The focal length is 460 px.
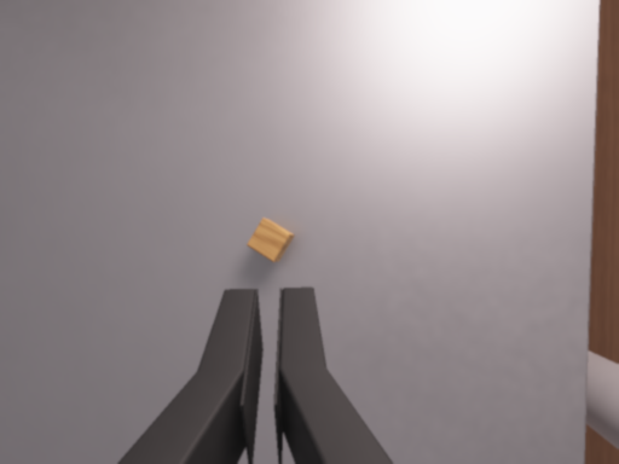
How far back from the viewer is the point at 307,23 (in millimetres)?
418

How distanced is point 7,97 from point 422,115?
0.40 metres

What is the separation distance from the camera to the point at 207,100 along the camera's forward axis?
42.7 cm

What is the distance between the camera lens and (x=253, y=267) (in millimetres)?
415

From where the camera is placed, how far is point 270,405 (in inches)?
16.08

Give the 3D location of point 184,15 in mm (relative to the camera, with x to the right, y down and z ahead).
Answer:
(-118, -204, 433)

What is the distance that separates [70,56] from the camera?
0.45 meters

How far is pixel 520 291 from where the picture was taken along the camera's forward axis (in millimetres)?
386

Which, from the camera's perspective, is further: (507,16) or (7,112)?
(7,112)

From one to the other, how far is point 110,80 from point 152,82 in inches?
1.69

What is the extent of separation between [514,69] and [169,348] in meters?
0.39

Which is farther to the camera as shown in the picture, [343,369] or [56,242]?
[56,242]

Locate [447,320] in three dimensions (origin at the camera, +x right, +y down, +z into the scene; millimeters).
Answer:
(118, 75, 392)

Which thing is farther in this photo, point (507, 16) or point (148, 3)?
point (148, 3)

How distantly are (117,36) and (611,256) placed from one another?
1088 mm

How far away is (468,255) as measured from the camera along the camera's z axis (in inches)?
15.44

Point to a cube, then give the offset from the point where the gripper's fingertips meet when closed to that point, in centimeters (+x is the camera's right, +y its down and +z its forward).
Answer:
(270, 239), offset (-2.2, -1.8, 25.8)

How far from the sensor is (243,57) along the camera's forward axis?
42.4 centimetres
